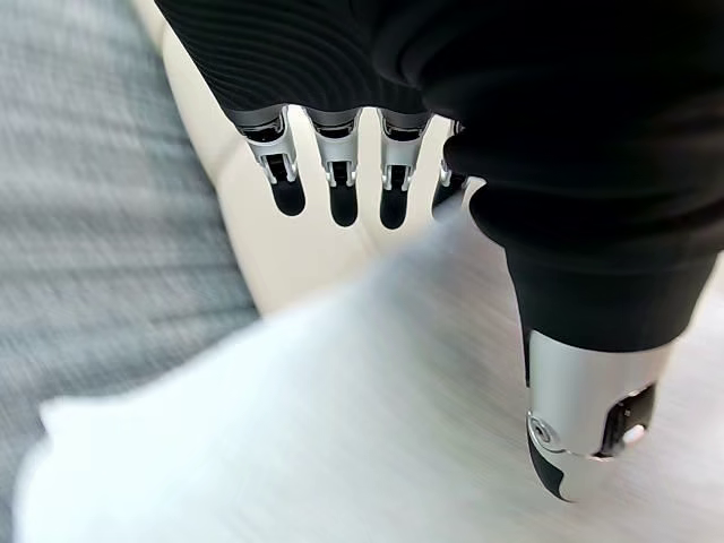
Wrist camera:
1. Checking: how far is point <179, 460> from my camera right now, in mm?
179 mm
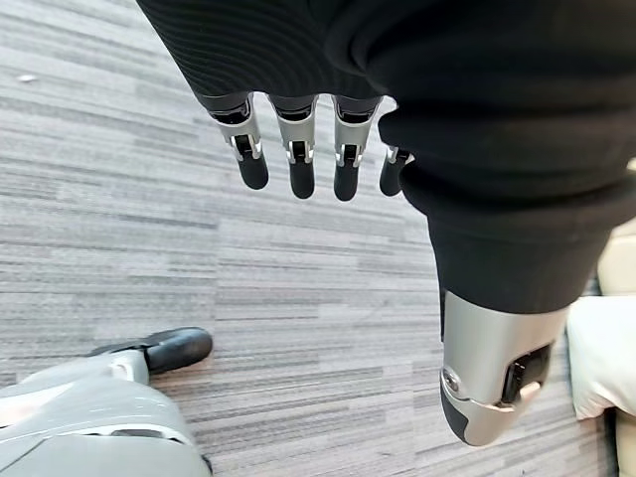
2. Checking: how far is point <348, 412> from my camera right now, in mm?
672 mm
